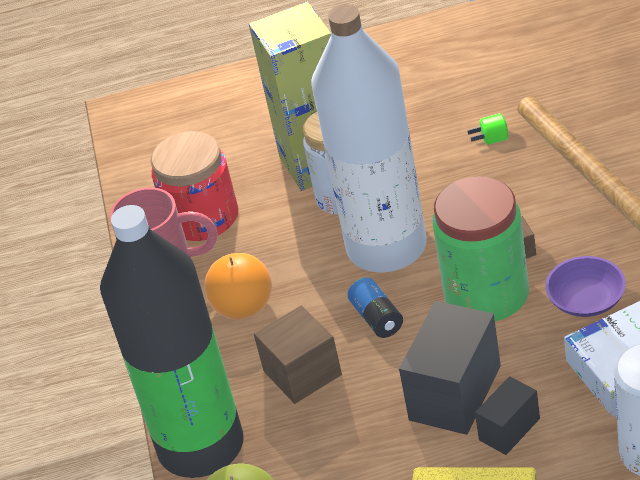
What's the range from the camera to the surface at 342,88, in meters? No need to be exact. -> The camera sees the surface at 342,88 at a depth of 1.8 m.
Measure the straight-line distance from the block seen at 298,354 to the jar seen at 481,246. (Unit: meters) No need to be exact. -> Measured point to point, the block seen at 298,354 and the jar seen at 481,246 are 0.2 m apart.
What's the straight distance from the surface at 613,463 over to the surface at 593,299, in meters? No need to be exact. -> The segment joining the surface at 613,463 and the surface at 593,299 has a length of 0.2 m.
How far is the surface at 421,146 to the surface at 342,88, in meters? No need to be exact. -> A string stretched from the surface at 421,146 to the surface at 342,88 would measure 0.3 m.
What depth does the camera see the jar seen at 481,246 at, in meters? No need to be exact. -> The jar seen at 481,246 lies at roughly 1.8 m from the camera.
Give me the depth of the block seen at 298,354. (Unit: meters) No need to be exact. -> Along the camera's viewing axis, the block seen at 298,354 is 1.8 m out.
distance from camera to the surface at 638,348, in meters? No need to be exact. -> Along the camera's viewing axis, the surface at 638,348 is 1.6 m out.
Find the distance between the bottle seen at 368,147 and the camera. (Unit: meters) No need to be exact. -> Seen from the camera, the bottle seen at 368,147 lies at a depth of 1.8 m.
